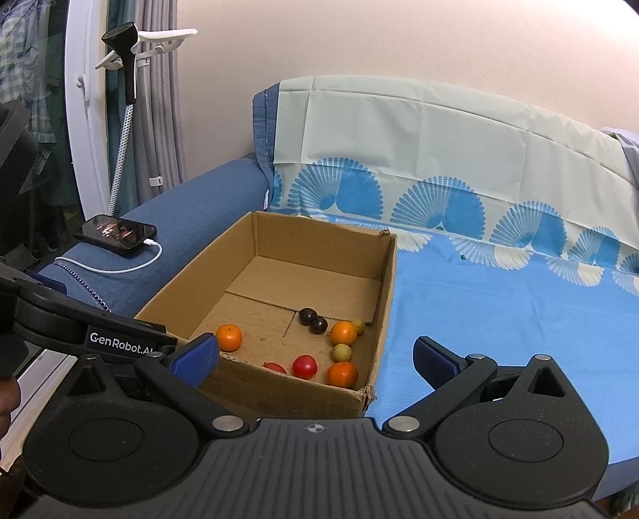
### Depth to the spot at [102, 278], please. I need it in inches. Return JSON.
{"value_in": 12.9}

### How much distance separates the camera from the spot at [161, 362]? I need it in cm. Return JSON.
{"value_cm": 8.6}

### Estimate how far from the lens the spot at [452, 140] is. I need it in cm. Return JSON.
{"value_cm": 68.0}

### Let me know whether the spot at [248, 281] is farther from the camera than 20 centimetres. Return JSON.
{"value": true}

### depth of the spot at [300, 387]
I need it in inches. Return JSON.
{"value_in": 10.1}

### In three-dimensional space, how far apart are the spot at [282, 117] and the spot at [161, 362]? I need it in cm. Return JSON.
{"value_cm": 80.6}

